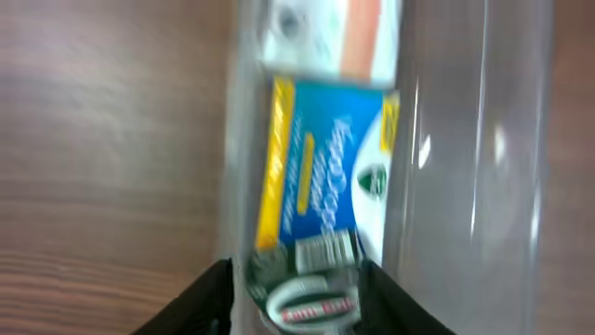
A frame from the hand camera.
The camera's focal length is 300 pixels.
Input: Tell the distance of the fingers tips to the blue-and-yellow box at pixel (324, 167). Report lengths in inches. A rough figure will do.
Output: 3 in
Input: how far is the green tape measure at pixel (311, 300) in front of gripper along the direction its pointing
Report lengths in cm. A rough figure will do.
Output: 4 cm
